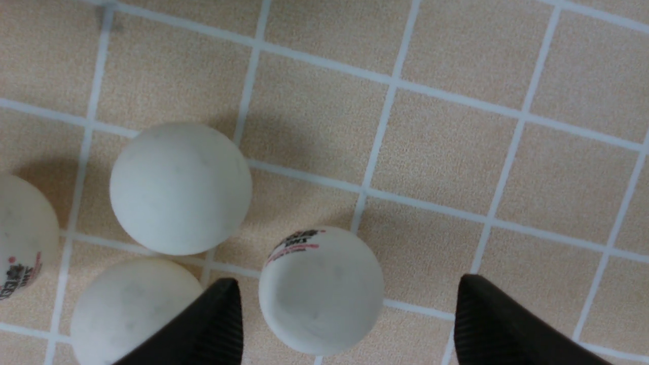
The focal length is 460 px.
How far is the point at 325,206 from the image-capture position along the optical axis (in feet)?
0.543

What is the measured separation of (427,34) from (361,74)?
0.026 m

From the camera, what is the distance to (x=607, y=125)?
0.167 metres

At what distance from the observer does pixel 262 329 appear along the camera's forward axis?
17.3 cm

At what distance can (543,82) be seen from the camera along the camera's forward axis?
6.40 inches

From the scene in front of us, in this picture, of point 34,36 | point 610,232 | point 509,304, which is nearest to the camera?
point 509,304

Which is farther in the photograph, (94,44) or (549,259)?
(549,259)

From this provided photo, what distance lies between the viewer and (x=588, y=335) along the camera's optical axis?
182mm

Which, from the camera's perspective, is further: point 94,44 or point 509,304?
point 94,44

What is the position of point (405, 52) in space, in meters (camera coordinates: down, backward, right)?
(-0.047, -0.158, 0.024)

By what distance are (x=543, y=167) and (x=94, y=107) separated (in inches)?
6.22

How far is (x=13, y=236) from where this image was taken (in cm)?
12.9

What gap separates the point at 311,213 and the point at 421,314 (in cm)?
5.8

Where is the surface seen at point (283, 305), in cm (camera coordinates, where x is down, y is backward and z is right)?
(3.3, -13.3, -1.5)

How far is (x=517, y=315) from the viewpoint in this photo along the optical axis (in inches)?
3.63

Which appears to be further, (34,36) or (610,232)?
(610,232)

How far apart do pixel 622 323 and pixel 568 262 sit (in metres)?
0.036

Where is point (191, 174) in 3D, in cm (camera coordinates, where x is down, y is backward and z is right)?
(-0.4, -12.4, -3.9)

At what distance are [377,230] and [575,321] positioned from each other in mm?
87

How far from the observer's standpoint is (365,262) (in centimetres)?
13.9

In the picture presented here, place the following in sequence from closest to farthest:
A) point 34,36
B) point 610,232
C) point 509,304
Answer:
1. point 509,304
2. point 34,36
3. point 610,232

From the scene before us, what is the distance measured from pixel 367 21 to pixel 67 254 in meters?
0.132

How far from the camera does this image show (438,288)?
6.86 inches
